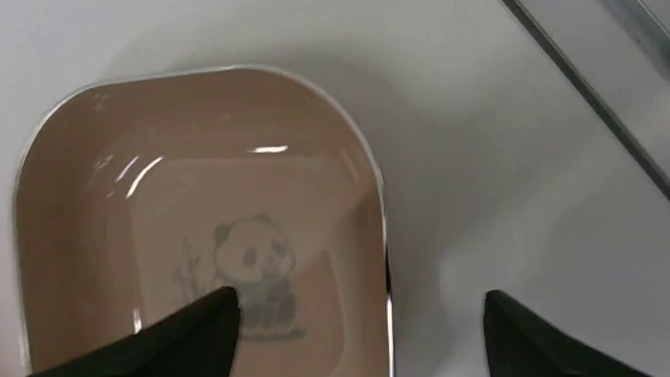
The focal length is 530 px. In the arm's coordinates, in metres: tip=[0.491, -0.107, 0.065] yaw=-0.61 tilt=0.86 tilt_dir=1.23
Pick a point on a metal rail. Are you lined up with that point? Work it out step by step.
Metal rail: at (649, 116)
Spot straight below the gripper: (399, 281)
Gap right in the picture ≈ 0.081 m
Gap up in the picture ≈ 0.057 m
Picture right, in the arm's axes = (cos(yaw), sin(yaw)) = (cos(-0.61), sin(-0.61)) = (0.820, -0.573)
Picture up, in the arm's axes = (-sin(yaw), cos(yaw)) = (0.573, 0.820)
Move = gap right × picture right + gap up × picture up = 0.081 × (0.820, -0.573) + 0.057 × (0.573, 0.820) = (0.099, 0.000) m
Target = tip + move = (0.491, -0.107) + (0.099, 0.000) = (0.590, -0.107) m
Length of the move = √(0.099² + 0.000²) = 0.099 m
Lined up (within 0.02 m)? 0.099 ≥ 0.02, so no
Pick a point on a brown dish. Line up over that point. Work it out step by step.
Brown dish: at (194, 278)
Spot straight below the gripper: (399, 281)
Gap right in the picture ≈ -0.084 m
Gap up in the picture ≈ -0.002 m
Picture right, in the arm's axes = (cos(yaw), sin(yaw)) = (cos(-0.61), sin(-0.61)) = (0.820, -0.573)
Picture up, in the arm's axes = (-sin(yaw), cos(yaw)) = (0.573, 0.820)
Move = gap right × picture right + gap up × picture up = -0.084 × (0.820, -0.573) + (-0.002) × (0.573, 0.820) = (-0.070, 0.046) m
Target = tip + move = (0.491, -0.107) + (-0.070, 0.046) = (0.421, -0.061) m
Length of the move = √((-0.070)² + 0.046²) = 0.084 m
Lined up already (within 0.02 m)? 0.084 ≥ 0.02, so no
